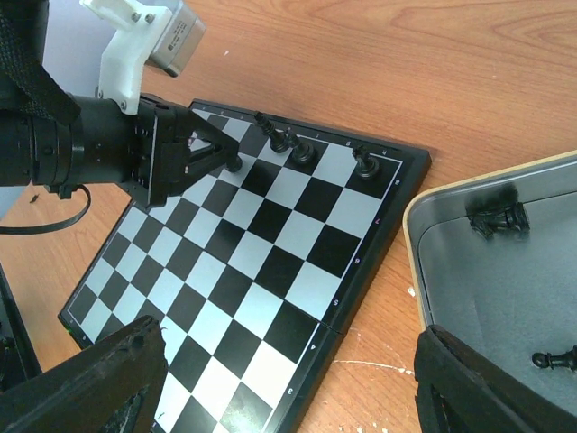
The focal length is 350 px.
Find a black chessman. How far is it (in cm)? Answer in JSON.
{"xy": [367, 167], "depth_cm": 25.6}
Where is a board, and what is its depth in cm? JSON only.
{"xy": [253, 268], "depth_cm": 27.9}
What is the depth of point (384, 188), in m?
0.26
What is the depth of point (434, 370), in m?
0.08
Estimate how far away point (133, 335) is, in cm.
7.7
